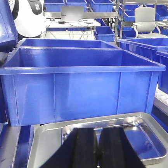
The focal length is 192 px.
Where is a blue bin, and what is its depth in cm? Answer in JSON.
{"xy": [80, 89], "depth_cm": 55.0}
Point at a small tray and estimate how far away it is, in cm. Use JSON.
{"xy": [138, 140], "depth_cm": 51.5}
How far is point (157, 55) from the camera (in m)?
0.828
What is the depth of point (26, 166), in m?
0.434
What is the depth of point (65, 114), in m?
0.564
